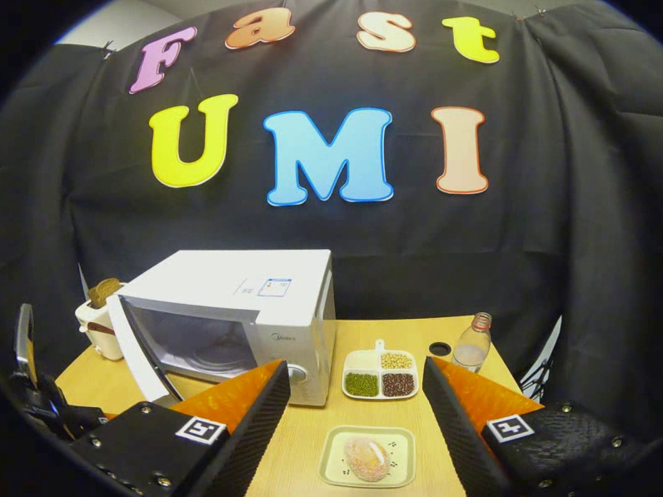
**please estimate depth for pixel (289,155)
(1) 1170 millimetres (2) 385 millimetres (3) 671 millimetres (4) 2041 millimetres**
3

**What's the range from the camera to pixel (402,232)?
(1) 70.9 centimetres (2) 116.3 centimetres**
1

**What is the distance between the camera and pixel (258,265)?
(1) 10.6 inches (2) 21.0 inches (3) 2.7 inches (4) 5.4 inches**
2

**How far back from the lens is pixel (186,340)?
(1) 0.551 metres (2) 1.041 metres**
1

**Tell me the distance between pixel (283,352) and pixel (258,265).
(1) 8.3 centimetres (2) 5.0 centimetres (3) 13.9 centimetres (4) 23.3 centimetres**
4

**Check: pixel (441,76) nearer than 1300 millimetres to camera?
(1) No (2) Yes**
2

